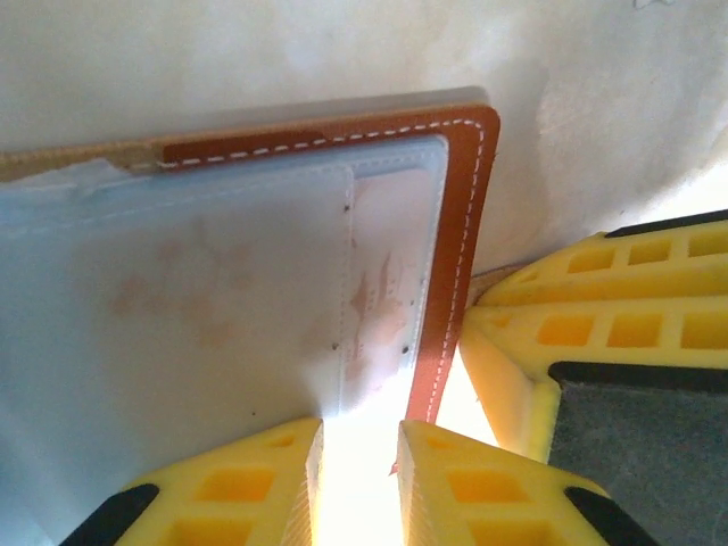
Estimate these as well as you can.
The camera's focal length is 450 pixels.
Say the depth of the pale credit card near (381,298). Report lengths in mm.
84

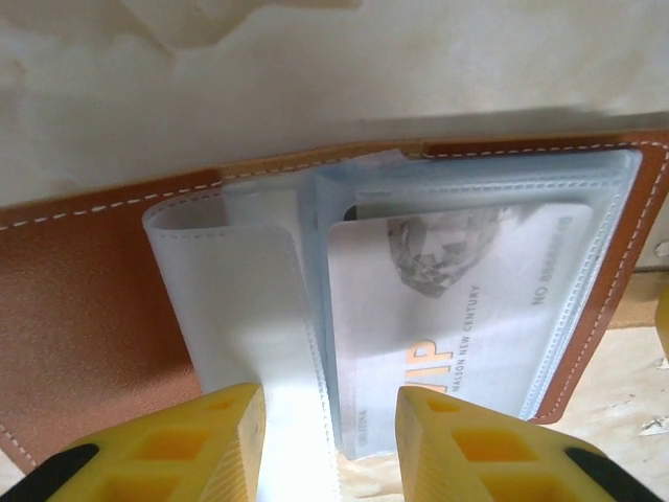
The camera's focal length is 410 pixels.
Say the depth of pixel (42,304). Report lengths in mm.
97

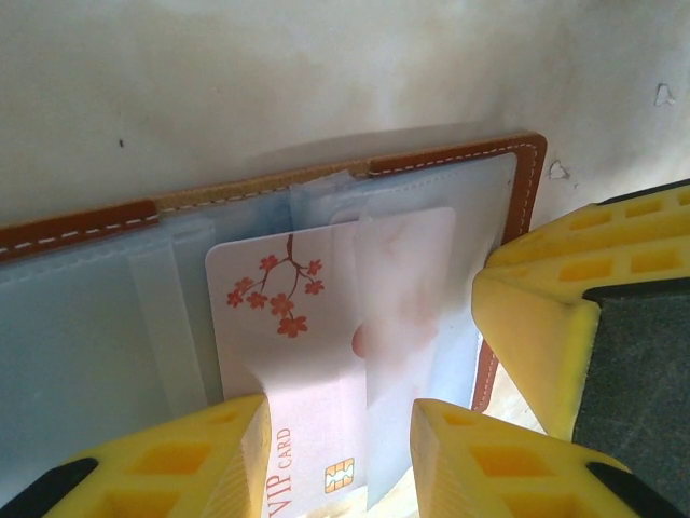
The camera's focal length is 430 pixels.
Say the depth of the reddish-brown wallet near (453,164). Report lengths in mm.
101

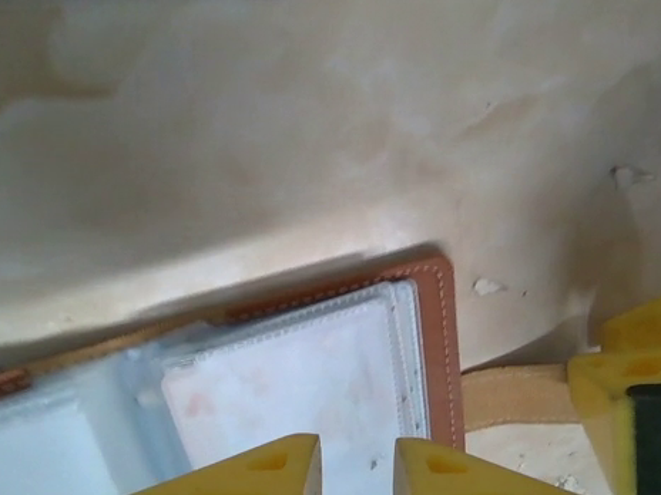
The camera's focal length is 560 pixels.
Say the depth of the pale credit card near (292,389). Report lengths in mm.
133

